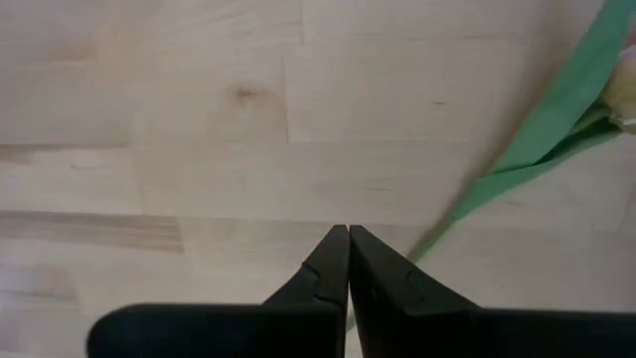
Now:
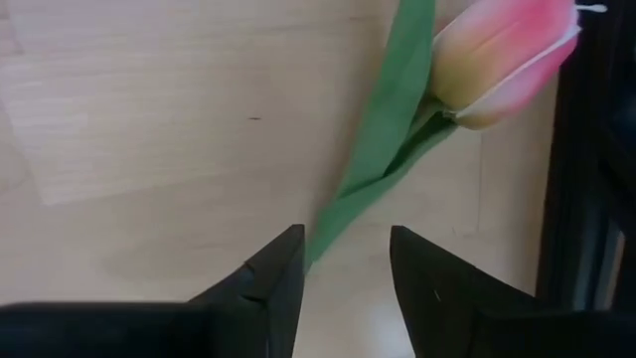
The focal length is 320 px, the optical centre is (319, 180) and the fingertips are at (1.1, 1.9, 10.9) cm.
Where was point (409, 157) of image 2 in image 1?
[565, 151]
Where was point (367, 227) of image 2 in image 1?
[507, 204]
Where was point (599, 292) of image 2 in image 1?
out of view
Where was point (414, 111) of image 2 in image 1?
[582, 111]
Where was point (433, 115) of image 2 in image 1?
[599, 119]
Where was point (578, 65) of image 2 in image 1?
out of view
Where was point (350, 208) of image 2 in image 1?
[497, 185]
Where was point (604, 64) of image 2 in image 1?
out of view
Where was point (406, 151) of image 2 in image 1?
[564, 146]
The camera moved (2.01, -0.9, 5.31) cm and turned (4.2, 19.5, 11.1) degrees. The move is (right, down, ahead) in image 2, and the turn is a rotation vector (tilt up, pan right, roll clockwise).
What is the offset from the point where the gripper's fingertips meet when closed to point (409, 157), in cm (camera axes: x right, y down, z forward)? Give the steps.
In image 1: (565, 151)
Lens distortion: small
Corrected for the turn = (565, 151) rotated by (-4.2, -19.5, -11.1) degrees = (417, 148)
Disparity in y = 148 - 157 = -9 px, too small to triangulate
Estimated depth ≈ 13.1 cm
Right of the camera = (x - centre x) * depth / focal length = (409 - 319) * 13.1 / 320 = 3.7 cm
Down from the camera = (y - centre y) * depth / focal length = (157 - 180) * 13.1 / 320 = -0.9 cm
From the fingertips = (right, down, depth) - fingertips = (3.7, -0.9, 13.1) - (1.1, 1.9, 10.9) = (2.6, -2.8, 2.2) cm
Would closing now pinch that exact spot? no
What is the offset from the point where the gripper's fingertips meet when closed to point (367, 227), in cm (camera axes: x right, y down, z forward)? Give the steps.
In image 1: (507, 204)
Lens distortion: small
Corrected for the turn = (507, 204) rotated by (-4.2, -19.5, -11.1) degrees = (385, 201)
Disparity in y = 201 - 227 = -26 px
Pixels from centre = 201 - 180 = 21 px
Depth = (focal length * move down - pixels from centre * move ahead) / disparity = (320 * (-0.9) - 21 * 5.31) / (-26) = (-288 - 111.51) / (-26) = -399.51 / (-26) = 15.4 cm
Right of the camera = (x - centre x) * depth / focal length = (367 - 319) * 15.4 / 320 = 2.3 cm
Down from the camera = (y - centre y) * depth / focal length = (227 - 180) * 15.4 / 320 = 2.3 cm
From the fingertips = (right, down, depth) - fingertips = (2.3, 2.3, 15.4) - (1.1, 1.9, 10.9) = (1.2, 0.4, 4.5) cm
Would closing now pinch that exact spot? no
